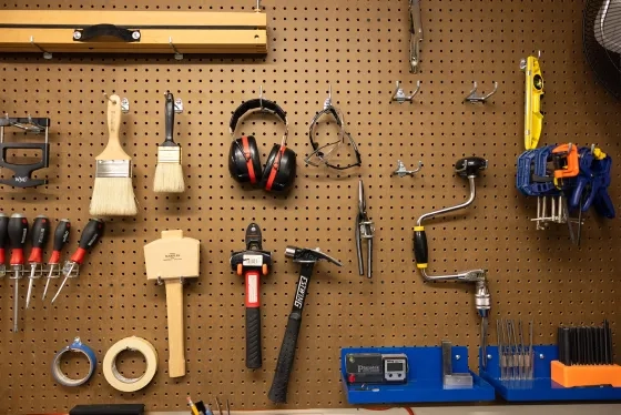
### I need the width of the brace drill located at 467,275. I need it in feet. Return JSON.
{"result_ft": 0.5}

### How much is the width of the wooden mallet located at 172,274? I need it in feet. Return JSON.
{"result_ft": 0.4}

### What is the maximum extent of the brace drill located at 467,275? I need it in feet. Return JSON.
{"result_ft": 1.5}

### Actual length of the wooden mallet located at 172,274, please. I need it in feet. Return JSON.
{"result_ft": 1.0}

### So how long's the red handled screwdriver located at 17,255? I need it in feet. Return JSON.
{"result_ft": 0.8}

### Measure the straight-line distance from the claw hammer with black grip located at 294,319 to the brace drill located at 467,275. I need it in feet. Return JSON.
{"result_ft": 1.3}

### The claw hammer with black grip located at 294,319, length end to end? I need it in feet. Return JSON.
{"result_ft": 1.1}

